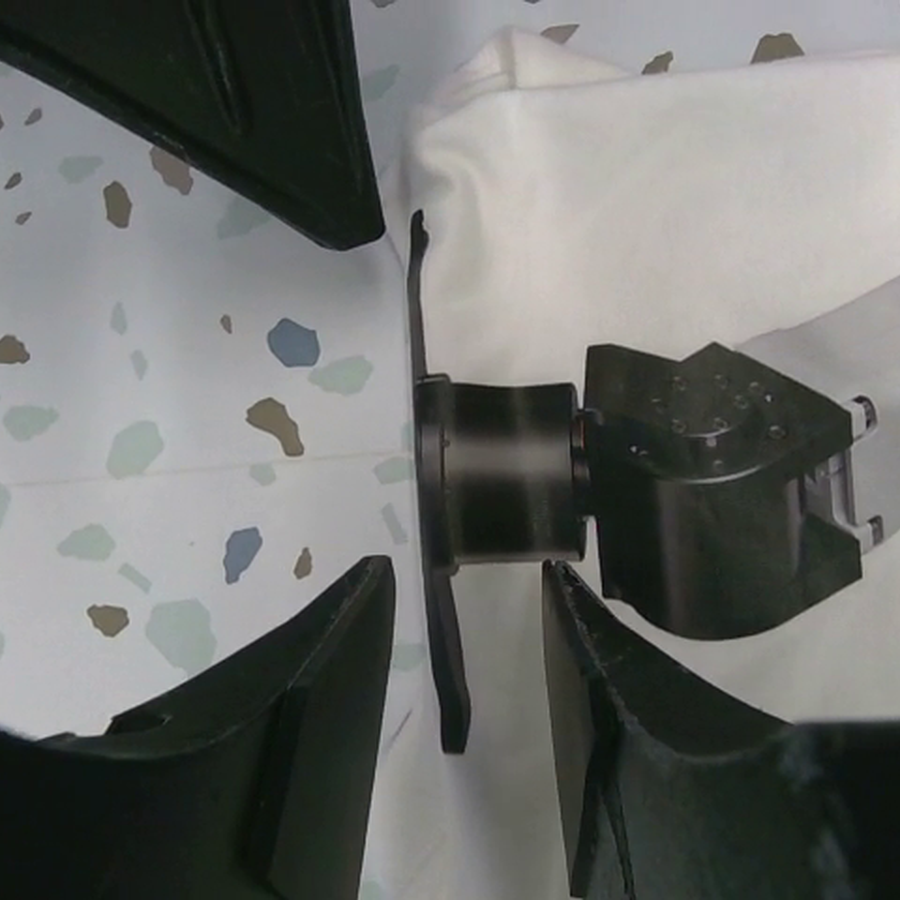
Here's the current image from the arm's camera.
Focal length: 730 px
### Compared with the jaws, is the white cloth near column 664, row 214 on the left or the right?
right

### Tell me how far into the scene the white cloth near column 664, row 214 sits, measured from the camera. (Unit: mm)
170 mm

